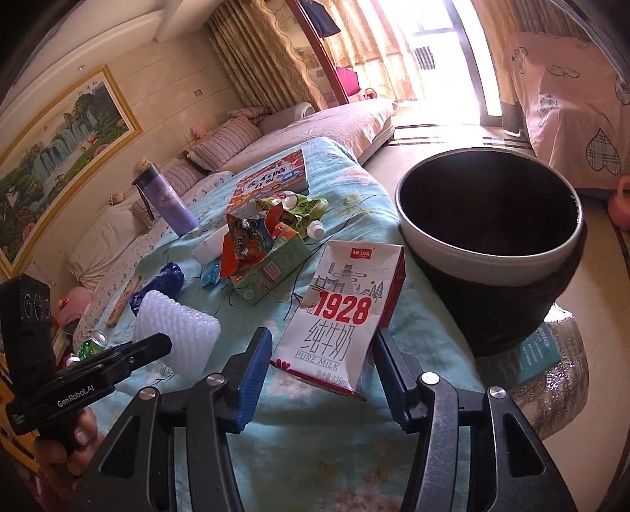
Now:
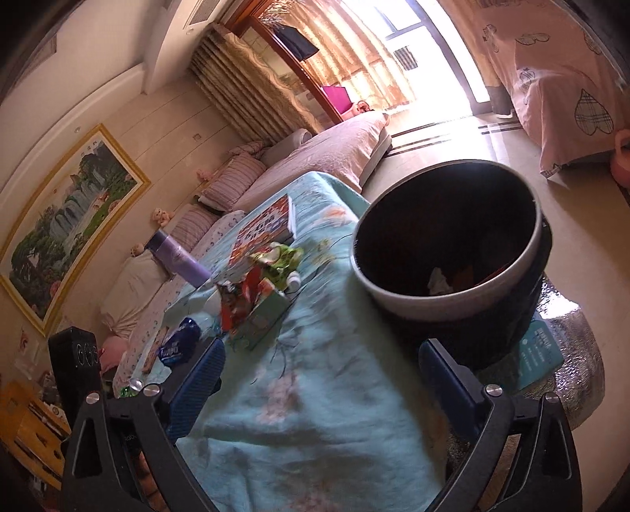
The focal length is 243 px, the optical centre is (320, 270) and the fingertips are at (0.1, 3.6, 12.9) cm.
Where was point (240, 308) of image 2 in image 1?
[253, 249]
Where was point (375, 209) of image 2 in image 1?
[419, 169]
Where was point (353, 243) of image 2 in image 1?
[397, 196]
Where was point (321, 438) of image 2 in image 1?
[376, 413]
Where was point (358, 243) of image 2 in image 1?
[402, 196]
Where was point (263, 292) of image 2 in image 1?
[280, 236]
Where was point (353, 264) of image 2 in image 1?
[400, 214]
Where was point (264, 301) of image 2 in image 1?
[282, 246]
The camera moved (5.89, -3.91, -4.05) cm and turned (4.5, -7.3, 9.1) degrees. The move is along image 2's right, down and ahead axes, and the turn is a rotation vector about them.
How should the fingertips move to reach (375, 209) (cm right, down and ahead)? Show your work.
Match in image 1: (419, 169)
Lens distortion: too large to triangulate
Depth by eye ~ 28.5 cm
Right of the camera ~ 6.7 cm
Down from the camera ~ -7.4 cm
Offset = (right, down, depth) - fingertips = (6.7, -7.4, 28.5) - (0.1, 3.6, 12.9) = (6.6, -11.0, 15.6) cm
Between the fingers? no
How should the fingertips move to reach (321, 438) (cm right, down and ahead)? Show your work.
Match in image 1: (376, 413)
Lens distortion: too large to triangulate
Depth by eye ~ 14.4 cm
Right of the camera ~ 0.1 cm
Down from the camera ~ 12.1 cm
Offset = (right, down, depth) - fingertips = (0.1, 12.1, 14.4) - (0.1, 3.6, 12.9) = (0.0, 8.5, 1.5) cm
Between the fingers? no
